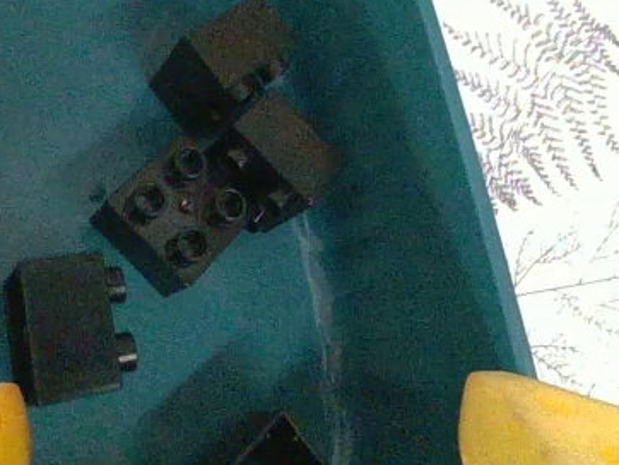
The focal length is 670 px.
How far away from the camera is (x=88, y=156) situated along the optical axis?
18.7 centimetres

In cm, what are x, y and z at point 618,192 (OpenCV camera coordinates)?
(13.7, -1.9, 31.3)

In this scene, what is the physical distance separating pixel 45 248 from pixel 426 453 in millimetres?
114

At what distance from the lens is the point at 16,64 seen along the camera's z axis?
0.182 meters

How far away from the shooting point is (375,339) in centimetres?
20.0

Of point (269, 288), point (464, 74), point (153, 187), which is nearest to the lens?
point (153, 187)

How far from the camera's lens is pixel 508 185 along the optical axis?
0.278m

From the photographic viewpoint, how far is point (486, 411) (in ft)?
0.297

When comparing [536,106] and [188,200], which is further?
[536,106]

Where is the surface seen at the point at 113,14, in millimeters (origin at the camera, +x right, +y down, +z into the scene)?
(-62, -70, 202)

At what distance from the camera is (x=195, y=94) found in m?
0.190

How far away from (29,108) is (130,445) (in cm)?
9.7

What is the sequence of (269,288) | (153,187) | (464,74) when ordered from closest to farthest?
(153,187) < (269,288) < (464,74)

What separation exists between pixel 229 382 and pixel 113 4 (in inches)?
4.83

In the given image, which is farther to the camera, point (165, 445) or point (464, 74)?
point (464, 74)

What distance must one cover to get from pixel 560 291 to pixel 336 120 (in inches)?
4.93

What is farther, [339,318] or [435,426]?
[339,318]

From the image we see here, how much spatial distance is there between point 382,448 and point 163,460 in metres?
0.061

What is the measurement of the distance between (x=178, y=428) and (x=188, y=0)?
13.6cm

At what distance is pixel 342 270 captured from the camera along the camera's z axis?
0.692 feet

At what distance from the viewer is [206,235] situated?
178mm

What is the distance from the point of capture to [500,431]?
0.087 meters

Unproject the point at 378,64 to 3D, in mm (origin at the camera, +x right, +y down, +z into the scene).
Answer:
(20, -49, 194)
